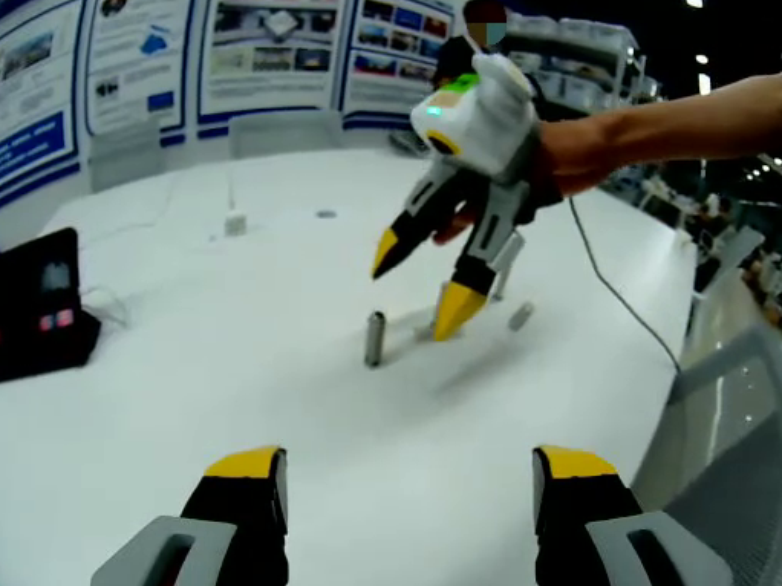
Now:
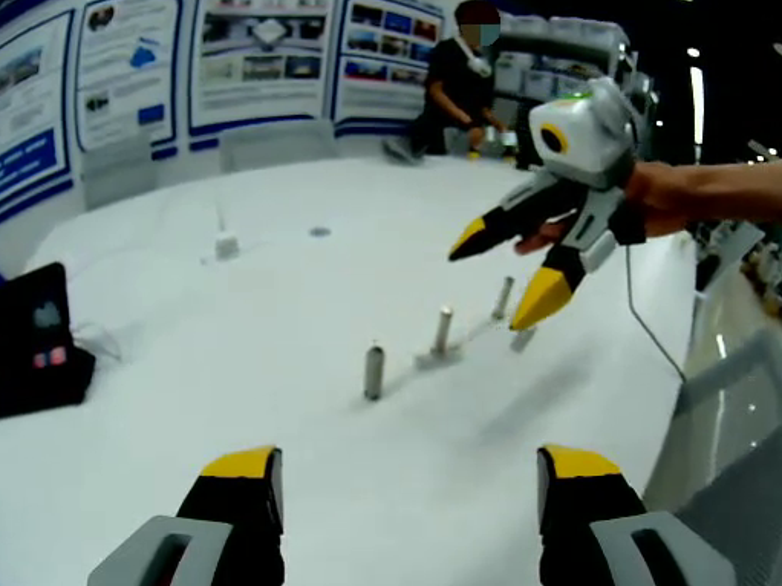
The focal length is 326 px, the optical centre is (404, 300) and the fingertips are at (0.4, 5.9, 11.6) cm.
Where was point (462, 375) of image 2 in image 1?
[460, 347]
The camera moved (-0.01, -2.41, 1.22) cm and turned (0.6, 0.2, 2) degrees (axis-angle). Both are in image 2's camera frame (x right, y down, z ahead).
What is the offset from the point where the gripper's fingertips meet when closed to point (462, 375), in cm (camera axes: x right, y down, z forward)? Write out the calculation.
In image 1: (460, 347)
Lens distortion: small
Without the rotation = (460, 347) rotated by (-0.6, -0.2, -2) degrees = (461, 348)
Disparity in y = 348 - 375 = -27 px
Pixels from centre = 348 - 300 = 48 px
Depth = (focal length · move down - pixels from centre · move ahead) / disparity = (326 · (-2.41) - 48 · 1.22) / (-27) = (-785.66 - 58.56) / (-27) = -844.22 / (-27) = 31.3 cm
Right of the camera ≈ 5.7 cm
Down from the camera ≈ 7.4 cm
From the fingertips = (right, down, depth) - fingertips = (5.7, 7.4, 31.3) - (0.4, 5.9, 11.6) = (5.3, 1.5, 19.7) cm
Between the fingers? no
